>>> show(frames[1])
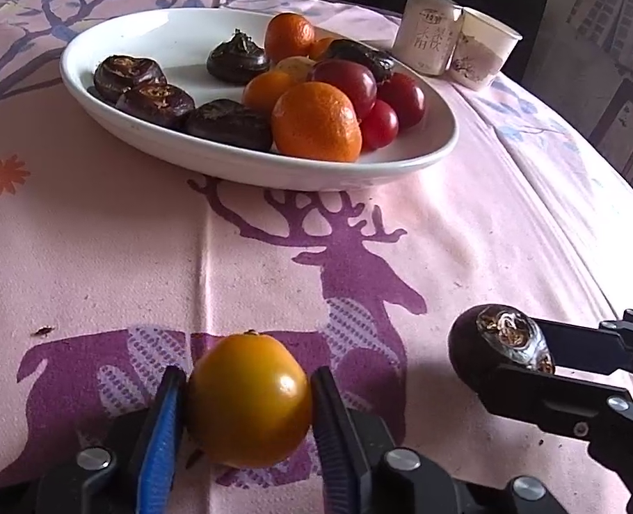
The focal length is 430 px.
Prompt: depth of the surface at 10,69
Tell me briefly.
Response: Looks like 240mm.

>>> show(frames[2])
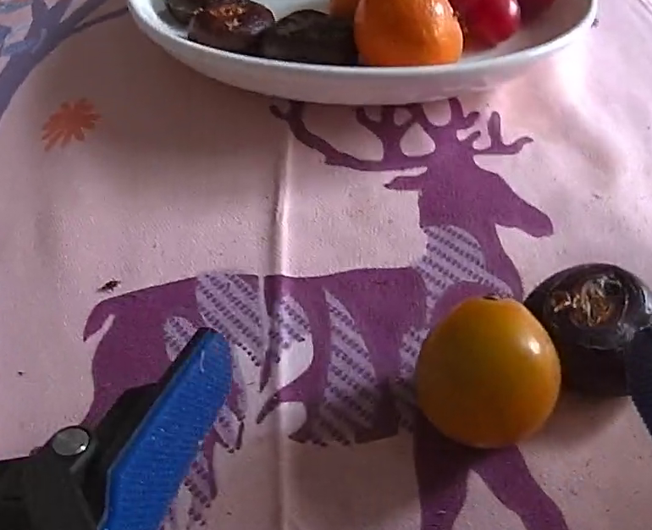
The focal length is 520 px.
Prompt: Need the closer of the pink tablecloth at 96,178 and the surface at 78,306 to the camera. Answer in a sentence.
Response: The closer one is the surface at 78,306.

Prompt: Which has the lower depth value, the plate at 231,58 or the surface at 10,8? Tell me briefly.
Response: The plate at 231,58.

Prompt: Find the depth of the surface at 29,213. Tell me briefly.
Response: Roughly 188mm from the viewpoint.

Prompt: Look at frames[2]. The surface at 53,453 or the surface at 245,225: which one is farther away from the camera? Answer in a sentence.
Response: That's the surface at 245,225.

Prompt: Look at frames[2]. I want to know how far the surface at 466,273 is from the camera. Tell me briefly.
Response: Somewhere near 167mm.

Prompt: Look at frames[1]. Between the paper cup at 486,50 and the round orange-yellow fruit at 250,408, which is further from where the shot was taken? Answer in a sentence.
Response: The paper cup lies farther out.

